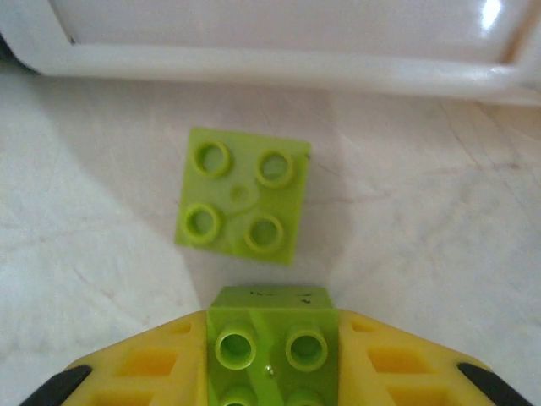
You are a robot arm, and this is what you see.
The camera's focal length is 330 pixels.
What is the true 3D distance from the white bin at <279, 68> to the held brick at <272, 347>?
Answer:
roughly 6 cm
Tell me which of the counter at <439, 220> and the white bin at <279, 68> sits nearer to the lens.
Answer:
The white bin, it seems.
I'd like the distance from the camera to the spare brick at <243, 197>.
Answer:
Approximately 8 cm.
